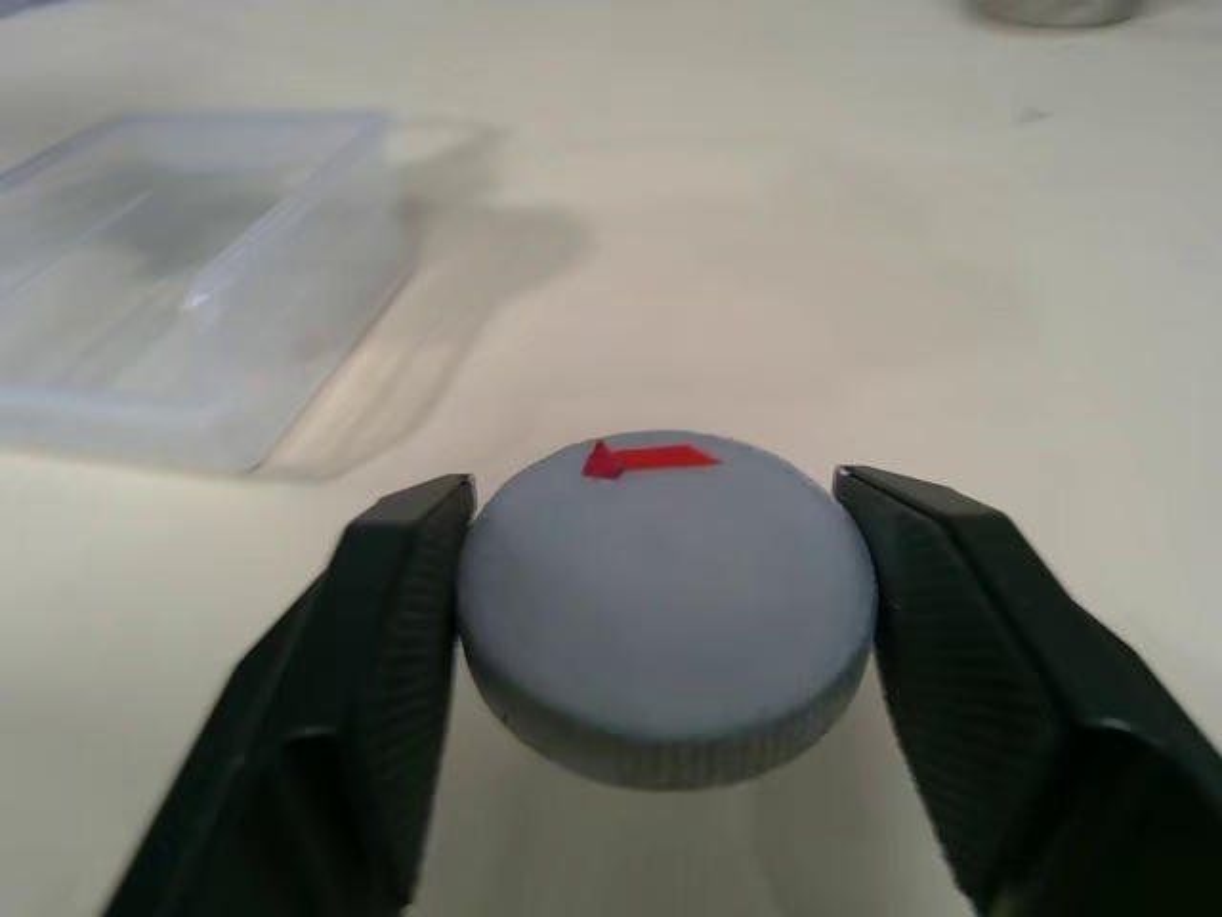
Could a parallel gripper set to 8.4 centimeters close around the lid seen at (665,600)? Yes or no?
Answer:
yes
